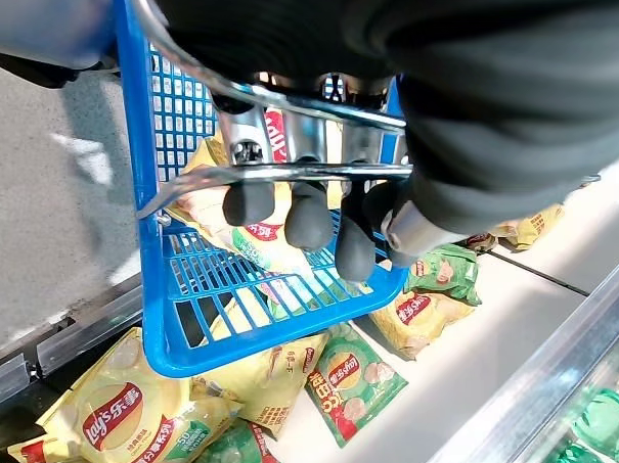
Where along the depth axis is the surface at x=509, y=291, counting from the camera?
Close to 62.7 cm.
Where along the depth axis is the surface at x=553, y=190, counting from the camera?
Close to 6.7 cm.
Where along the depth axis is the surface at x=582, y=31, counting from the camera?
Close to 4.2 cm.
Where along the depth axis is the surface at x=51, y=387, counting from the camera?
Close to 42.0 cm.
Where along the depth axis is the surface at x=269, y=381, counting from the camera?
Close to 48.4 cm.
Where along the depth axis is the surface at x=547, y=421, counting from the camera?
Close to 24.9 cm.
